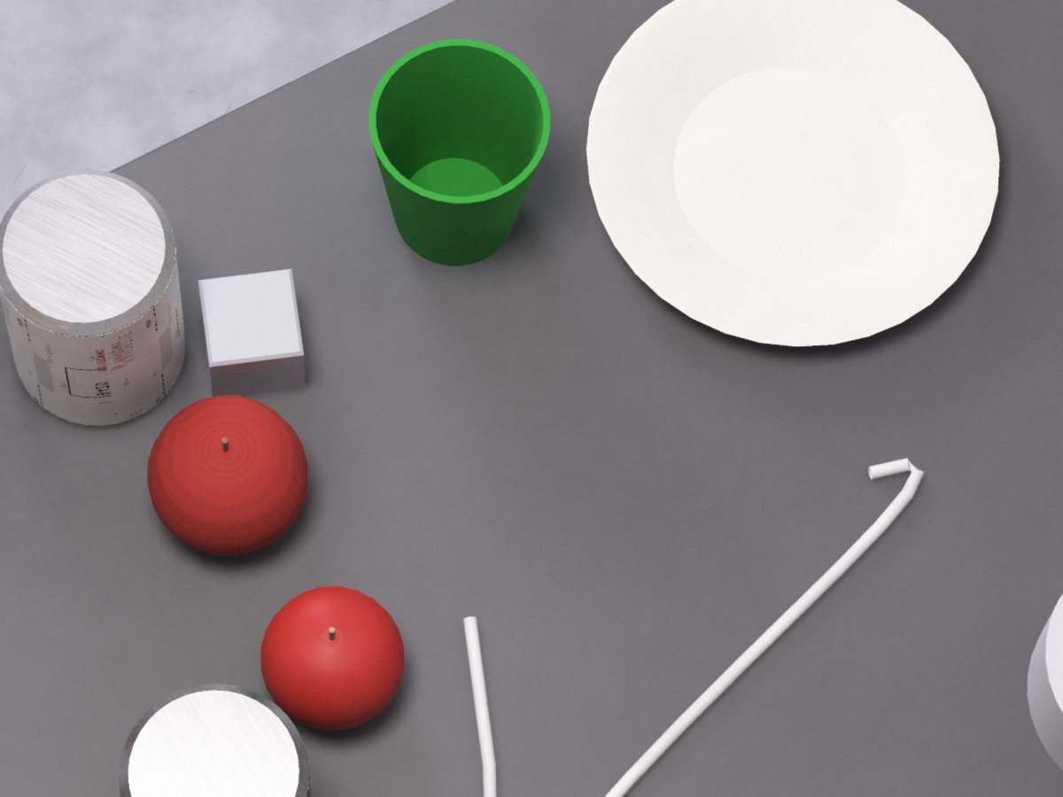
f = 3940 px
The distance between the camera and the cup seen at (458, 146) comes out to 1.73 metres.
The distance between the camera and the plate seen at (793, 165) comes out to 1.75 metres.
The depth of point (475, 568) is 1.68 metres.
The cube seen at (252, 333) is at a depth of 1.67 metres.
